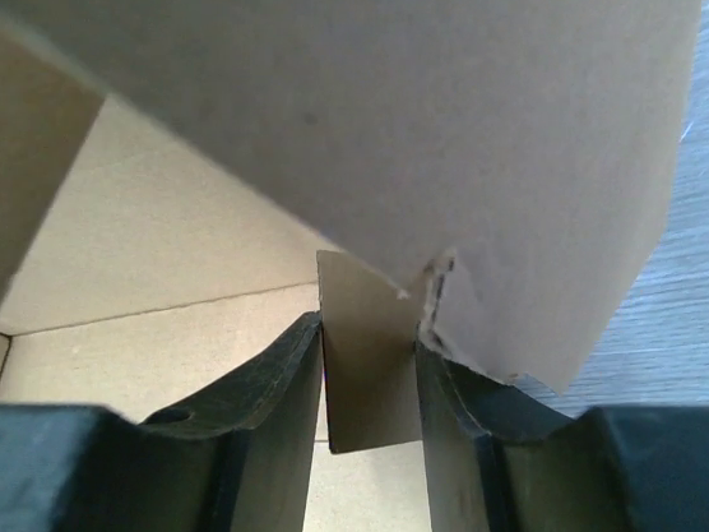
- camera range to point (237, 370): 0.10 meters
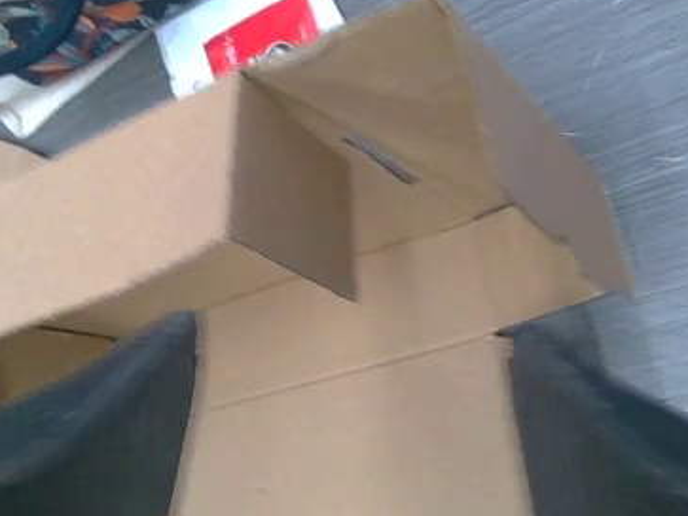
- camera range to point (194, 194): 0.24 meters
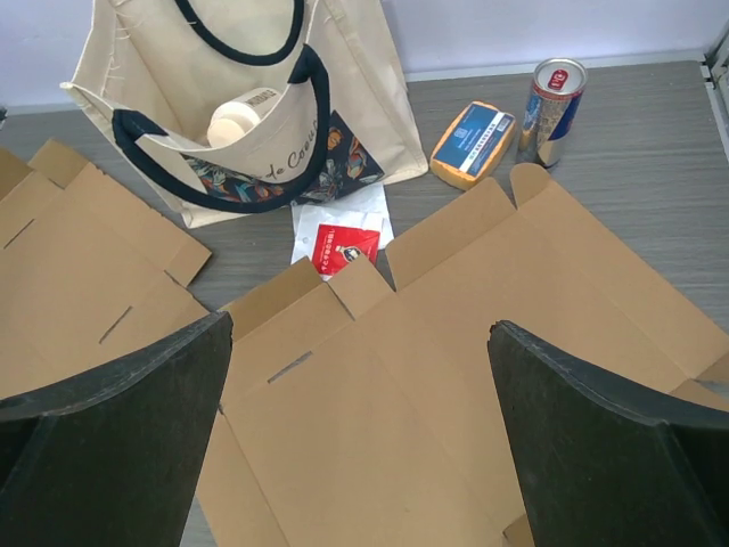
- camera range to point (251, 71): 0.60 meters
